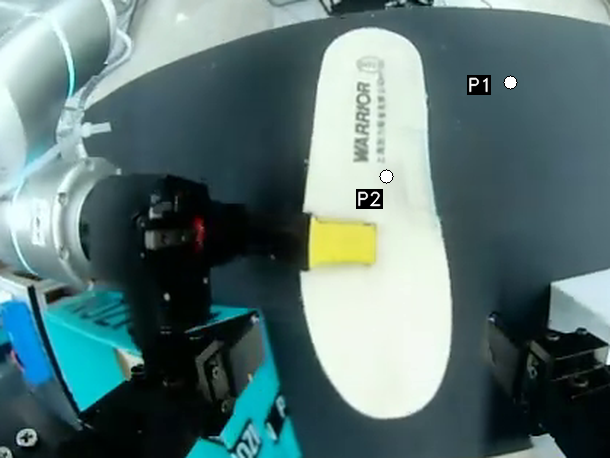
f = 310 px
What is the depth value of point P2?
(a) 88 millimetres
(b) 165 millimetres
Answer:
(b) 165 millimetres
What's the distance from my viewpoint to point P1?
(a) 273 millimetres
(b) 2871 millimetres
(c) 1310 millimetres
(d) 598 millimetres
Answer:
(a) 273 millimetres
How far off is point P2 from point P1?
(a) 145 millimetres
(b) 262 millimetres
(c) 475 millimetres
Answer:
(b) 262 millimetres
